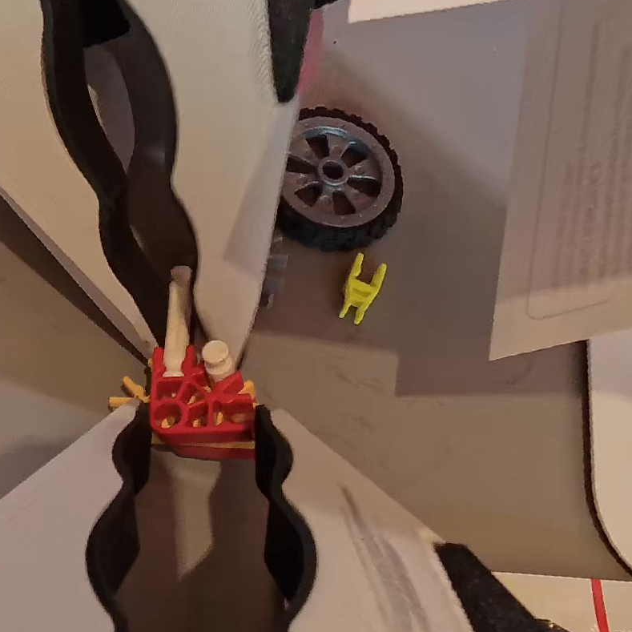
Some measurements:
Using depth, how far is the point at x=462, y=17 from the point at x=118, y=333? Use cm.
17.2
Using depth, how far is the point at x=15, y=367 from the point at x=450, y=329? Use cm.
12.4
Using depth, how far is the point at x=142, y=299 from the point at x=280, y=509? Use cm.
7.0
Camera-to-point at x=118, y=333 range? Use cm.
17.1
Looking at this photo, what's the depth of the point at x=15, y=367? Use cm.
15.8
